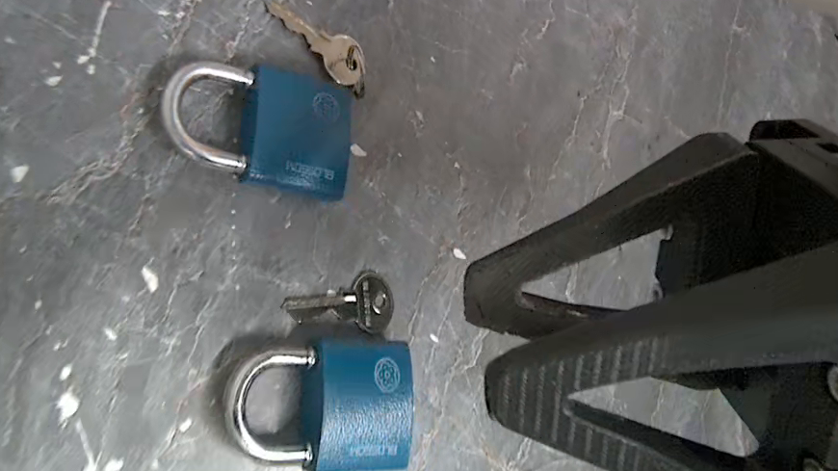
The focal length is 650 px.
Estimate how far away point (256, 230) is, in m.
0.210
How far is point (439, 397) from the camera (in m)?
0.235
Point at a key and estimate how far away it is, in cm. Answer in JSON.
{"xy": [333, 47], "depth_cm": 23.7}
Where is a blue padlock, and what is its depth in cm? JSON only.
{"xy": [295, 127], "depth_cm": 20.8}
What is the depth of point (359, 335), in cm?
22.2
